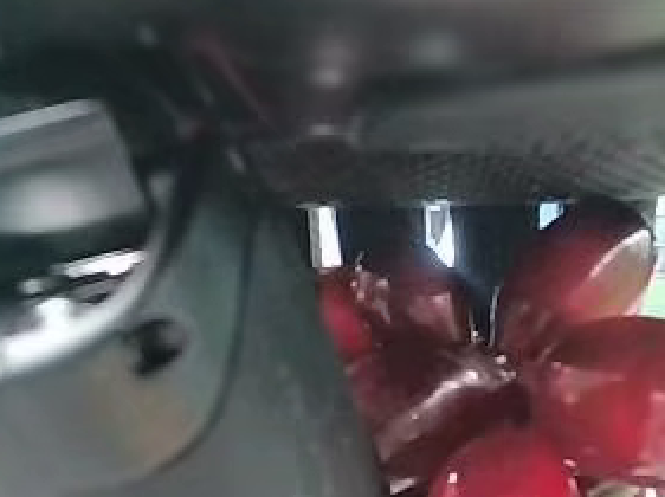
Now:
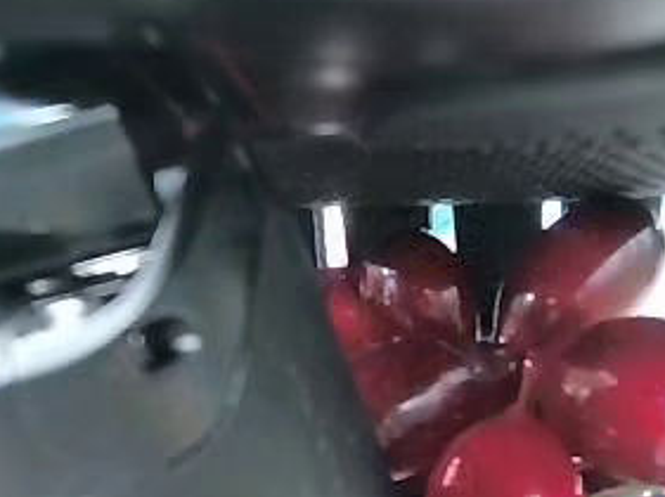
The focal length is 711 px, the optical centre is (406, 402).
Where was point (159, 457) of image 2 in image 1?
moved
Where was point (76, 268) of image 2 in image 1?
moved
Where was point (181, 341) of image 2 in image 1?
moved
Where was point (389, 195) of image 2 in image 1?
on the gripper
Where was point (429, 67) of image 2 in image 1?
on the gripper
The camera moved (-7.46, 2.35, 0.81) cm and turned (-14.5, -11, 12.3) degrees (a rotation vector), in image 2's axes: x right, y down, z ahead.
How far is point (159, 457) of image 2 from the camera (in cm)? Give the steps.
In image 1: it moved, so can't triangulate
Depth by eye: about 5.2 cm
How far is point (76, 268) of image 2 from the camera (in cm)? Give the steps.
In image 1: it moved, so can't triangulate
Depth by eye: about 5.6 cm
